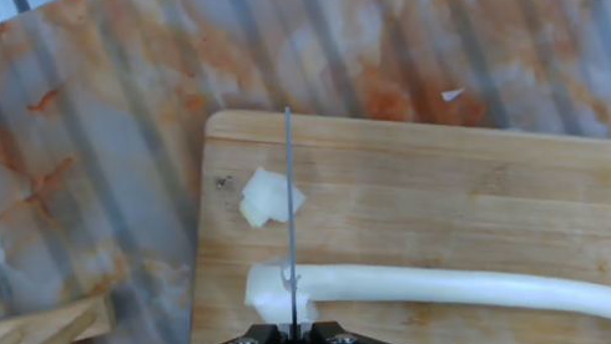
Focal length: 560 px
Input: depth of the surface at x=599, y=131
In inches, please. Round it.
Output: That's 14in.
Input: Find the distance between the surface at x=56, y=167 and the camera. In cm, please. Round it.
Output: Maybe 34cm.
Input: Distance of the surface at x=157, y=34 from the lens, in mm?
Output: It's about 342mm away.
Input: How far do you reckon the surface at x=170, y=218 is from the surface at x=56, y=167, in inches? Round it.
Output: Best guess: 3in.
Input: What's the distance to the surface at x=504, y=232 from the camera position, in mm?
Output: 337mm, roughly.
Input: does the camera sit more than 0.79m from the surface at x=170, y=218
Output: no
